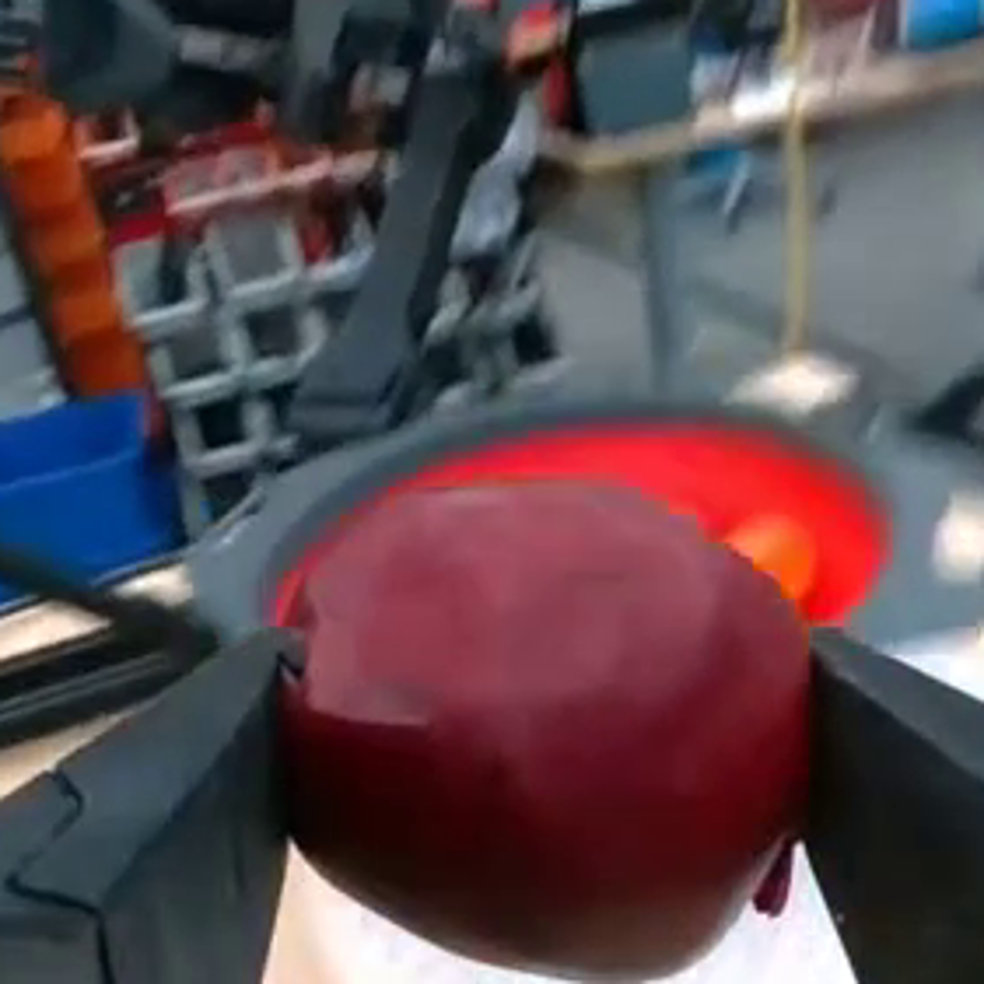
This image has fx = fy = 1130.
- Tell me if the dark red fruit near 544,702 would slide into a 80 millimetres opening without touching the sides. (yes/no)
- Yes.
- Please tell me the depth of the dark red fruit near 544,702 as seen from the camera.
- 88 millimetres.
